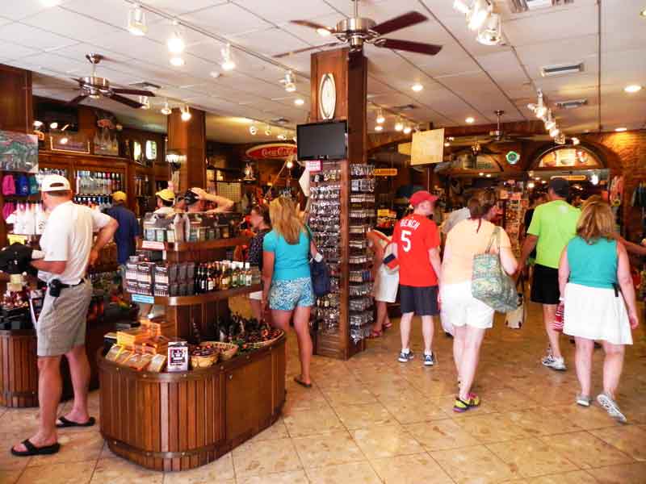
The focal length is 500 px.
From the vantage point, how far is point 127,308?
4.46 metres

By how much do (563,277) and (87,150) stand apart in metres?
8.20

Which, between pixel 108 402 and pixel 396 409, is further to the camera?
pixel 396 409

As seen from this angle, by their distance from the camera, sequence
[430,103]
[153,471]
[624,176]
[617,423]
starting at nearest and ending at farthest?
[153,471]
[617,423]
[430,103]
[624,176]

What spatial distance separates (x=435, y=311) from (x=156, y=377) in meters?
2.69

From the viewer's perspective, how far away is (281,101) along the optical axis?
8266 mm

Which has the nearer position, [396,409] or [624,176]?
[396,409]

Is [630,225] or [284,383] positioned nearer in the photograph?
[284,383]

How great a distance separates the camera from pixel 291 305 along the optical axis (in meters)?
3.99

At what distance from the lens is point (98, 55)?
5699 millimetres

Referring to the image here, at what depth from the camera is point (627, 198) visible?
11305mm

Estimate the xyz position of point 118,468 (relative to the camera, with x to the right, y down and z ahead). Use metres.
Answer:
(-1.23, 1.36, 3.02)

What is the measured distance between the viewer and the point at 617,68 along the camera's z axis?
6.08 metres

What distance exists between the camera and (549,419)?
3697mm

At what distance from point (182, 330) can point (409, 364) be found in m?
2.45

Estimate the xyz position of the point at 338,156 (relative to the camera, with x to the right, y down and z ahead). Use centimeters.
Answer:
(16, -87, 505)

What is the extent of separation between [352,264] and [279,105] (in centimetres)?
436

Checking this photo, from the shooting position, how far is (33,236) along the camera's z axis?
430 cm

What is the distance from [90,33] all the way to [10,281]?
2.56 m

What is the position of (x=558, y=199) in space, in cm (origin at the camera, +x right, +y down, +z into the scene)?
(222, -40, 473)

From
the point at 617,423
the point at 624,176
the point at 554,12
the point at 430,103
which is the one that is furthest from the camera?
the point at 624,176

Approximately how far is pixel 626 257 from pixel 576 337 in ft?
2.29

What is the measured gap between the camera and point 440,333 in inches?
243
